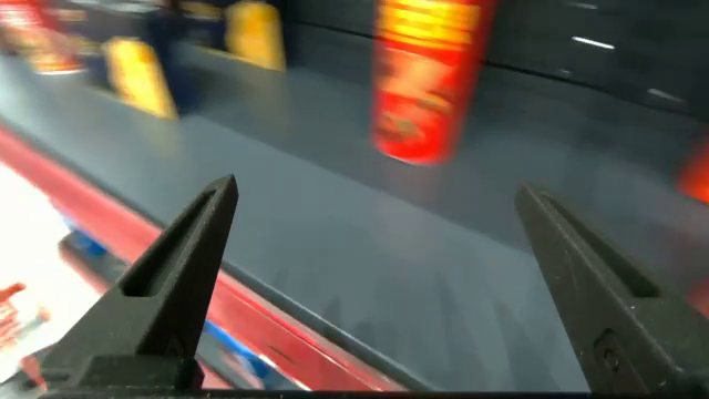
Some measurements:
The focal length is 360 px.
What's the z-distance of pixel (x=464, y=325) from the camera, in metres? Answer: 0.228 m.
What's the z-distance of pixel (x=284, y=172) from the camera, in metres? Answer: 0.338 m.
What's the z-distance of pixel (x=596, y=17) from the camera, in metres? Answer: 0.316 m.
